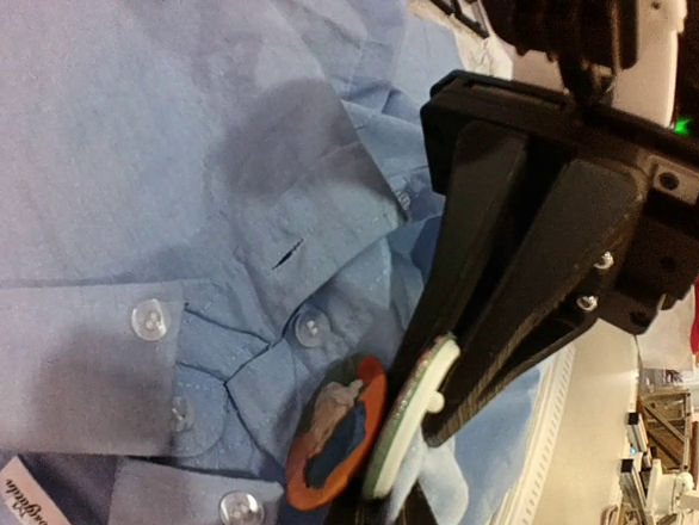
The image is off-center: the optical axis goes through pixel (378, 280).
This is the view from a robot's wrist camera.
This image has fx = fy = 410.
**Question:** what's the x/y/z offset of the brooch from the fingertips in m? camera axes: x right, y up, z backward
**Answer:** (-0.009, 0.017, 0.004)

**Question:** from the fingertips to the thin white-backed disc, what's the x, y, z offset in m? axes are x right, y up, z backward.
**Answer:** (0.006, 0.025, 0.009)

